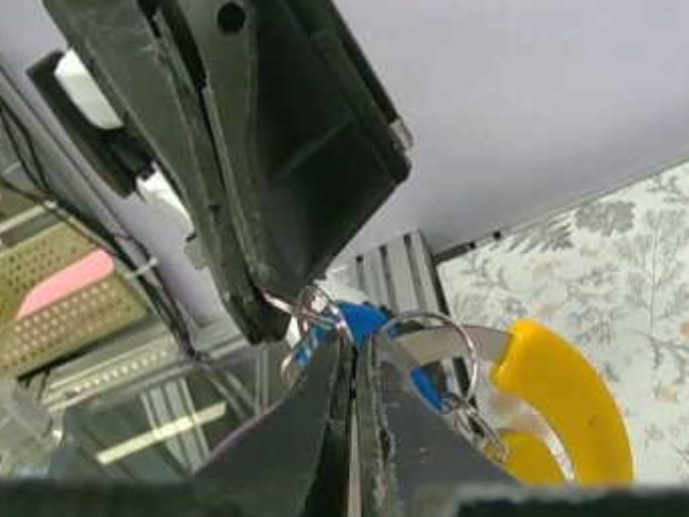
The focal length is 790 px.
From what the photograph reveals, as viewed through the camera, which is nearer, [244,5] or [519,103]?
[244,5]

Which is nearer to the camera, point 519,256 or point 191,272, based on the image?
point 519,256

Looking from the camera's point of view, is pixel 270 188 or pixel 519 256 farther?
pixel 519 256

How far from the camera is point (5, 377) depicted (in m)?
0.858

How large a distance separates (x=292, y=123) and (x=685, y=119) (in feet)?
2.408

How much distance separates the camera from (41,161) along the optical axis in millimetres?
791

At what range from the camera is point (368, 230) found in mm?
894

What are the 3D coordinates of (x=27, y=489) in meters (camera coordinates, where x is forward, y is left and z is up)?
(0.035, 0.014, -0.010)

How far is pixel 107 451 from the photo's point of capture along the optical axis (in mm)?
866

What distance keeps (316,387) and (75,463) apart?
843 mm

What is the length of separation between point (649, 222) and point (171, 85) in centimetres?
63.7

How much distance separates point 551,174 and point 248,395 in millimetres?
407

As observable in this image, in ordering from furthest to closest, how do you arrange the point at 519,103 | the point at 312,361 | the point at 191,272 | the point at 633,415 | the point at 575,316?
1. the point at 191,272
2. the point at 519,103
3. the point at 575,316
4. the point at 633,415
5. the point at 312,361

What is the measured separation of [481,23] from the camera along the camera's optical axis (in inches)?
29.94

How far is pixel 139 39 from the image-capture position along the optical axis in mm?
204

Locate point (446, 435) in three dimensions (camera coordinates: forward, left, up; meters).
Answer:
(0.093, -0.012, -0.021)

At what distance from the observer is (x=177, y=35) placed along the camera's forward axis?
0.204 meters

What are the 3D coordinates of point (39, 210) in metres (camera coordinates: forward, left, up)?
(1.397, 0.539, 0.086)

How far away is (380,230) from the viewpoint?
2.932ft

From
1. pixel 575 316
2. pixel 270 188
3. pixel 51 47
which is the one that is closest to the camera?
pixel 270 188

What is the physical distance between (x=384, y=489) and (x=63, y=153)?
2.560 feet

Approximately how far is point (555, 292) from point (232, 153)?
1.938ft

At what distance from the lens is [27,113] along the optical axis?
2.506 ft
